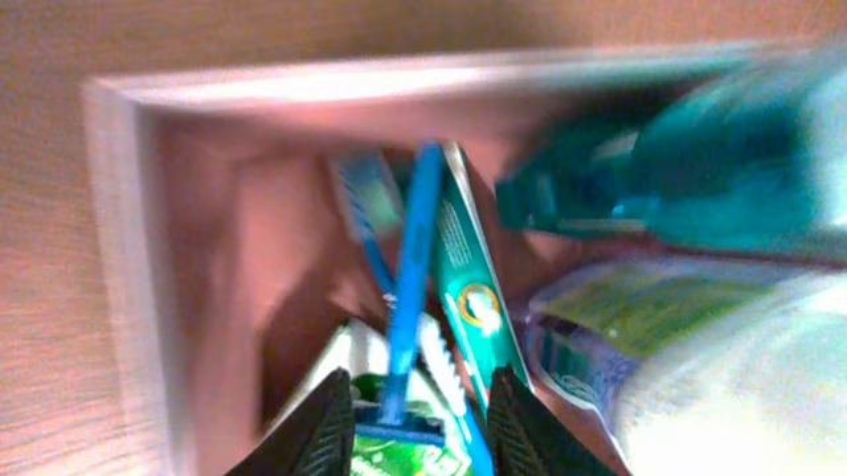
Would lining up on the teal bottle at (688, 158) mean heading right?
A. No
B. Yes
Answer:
B
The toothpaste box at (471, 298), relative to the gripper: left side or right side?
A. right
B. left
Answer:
A
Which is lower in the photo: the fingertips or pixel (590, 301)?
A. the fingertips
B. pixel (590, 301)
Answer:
A
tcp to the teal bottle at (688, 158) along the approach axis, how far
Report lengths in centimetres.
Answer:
1.5 cm
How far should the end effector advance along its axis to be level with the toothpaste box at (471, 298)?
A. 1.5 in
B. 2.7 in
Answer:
B
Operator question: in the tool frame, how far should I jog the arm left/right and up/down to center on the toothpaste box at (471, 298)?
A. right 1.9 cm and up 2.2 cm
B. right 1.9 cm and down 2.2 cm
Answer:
B
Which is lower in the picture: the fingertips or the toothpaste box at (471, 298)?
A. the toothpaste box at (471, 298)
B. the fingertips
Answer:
B
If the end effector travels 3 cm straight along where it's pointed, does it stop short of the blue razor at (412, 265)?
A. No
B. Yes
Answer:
B
